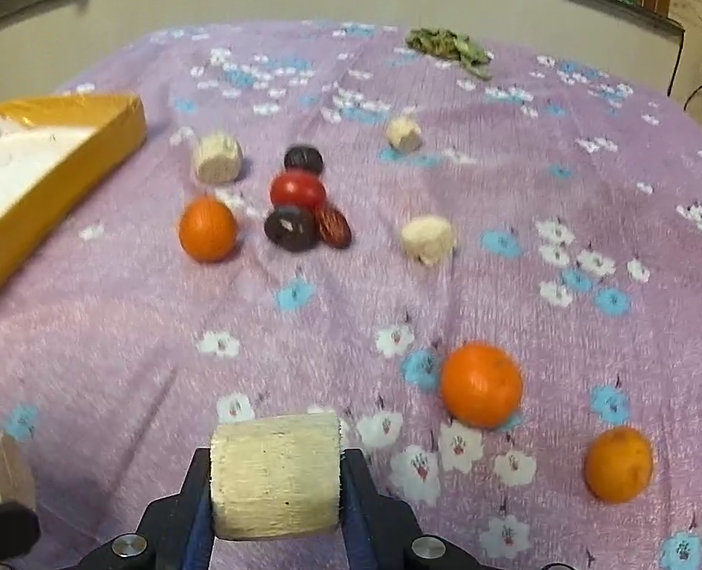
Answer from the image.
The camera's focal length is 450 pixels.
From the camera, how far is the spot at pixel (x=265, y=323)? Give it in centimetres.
It's about 21.3 cm away.

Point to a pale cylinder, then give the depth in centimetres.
(x=275, y=486), 9.3 cm

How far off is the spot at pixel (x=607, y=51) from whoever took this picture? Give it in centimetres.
The depth is 103.8 cm.

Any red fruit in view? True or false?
True.

